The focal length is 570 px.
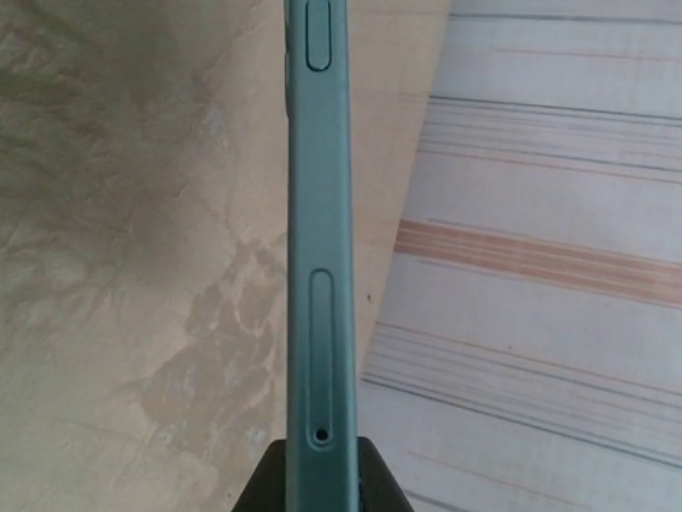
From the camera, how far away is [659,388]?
1.290 ft

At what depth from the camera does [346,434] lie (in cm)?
6.9

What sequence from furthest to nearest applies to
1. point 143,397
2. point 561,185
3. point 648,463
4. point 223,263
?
1. point 561,185
2. point 648,463
3. point 223,263
4. point 143,397

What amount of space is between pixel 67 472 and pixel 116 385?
0.024 metres

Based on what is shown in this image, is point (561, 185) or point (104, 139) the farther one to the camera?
point (561, 185)

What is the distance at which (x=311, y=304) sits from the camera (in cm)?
7.2

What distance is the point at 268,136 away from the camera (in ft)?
0.642

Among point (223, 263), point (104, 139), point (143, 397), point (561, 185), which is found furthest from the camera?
point (561, 185)

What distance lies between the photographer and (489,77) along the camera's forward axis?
46.2cm

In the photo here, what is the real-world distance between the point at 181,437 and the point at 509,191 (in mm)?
339

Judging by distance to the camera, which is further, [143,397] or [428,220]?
[428,220]

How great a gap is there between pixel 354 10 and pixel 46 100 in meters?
0.171

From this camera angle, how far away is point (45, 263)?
0.378ft

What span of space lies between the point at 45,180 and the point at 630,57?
1.457 feet

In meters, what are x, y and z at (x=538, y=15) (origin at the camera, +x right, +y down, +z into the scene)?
(0.156, -0.191, 0.458)

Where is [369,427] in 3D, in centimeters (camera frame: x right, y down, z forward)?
(2.2, 13.5, 44.4)

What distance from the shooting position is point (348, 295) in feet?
0.239

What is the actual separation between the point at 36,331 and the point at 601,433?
390 millimetres

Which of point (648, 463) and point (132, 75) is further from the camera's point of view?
point (648, 463)

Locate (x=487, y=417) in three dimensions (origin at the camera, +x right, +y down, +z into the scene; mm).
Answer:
(109, 120, 421)

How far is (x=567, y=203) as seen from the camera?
16.92 inches

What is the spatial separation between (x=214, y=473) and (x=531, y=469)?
28.3 cm

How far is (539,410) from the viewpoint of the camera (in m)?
0.412
